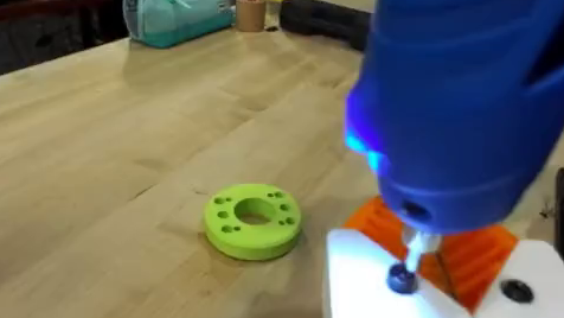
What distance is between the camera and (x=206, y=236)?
0.388m

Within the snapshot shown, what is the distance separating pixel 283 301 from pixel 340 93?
411mm

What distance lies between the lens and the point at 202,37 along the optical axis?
0.797 meters

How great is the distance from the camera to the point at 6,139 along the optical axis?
479mm

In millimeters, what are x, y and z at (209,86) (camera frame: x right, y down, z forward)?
(-105, -106, 640)

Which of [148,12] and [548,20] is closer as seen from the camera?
[548,20]

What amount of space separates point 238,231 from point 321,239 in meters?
0.081

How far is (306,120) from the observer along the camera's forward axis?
1.928ft

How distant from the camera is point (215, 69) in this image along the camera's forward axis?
0.690 m

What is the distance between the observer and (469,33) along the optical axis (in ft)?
0.222

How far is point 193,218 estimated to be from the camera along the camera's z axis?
406mm

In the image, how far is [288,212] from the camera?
1.291 ft

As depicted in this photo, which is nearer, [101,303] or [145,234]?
[101,303]

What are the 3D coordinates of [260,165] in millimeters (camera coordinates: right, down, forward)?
(-24, 7, 488)

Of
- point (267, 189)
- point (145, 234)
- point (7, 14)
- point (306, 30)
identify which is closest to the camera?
point (145, 234)

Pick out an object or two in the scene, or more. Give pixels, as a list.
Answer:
- small dark screw [402, 279]

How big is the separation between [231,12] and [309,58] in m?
0.194

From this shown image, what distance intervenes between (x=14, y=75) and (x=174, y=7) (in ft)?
0.852
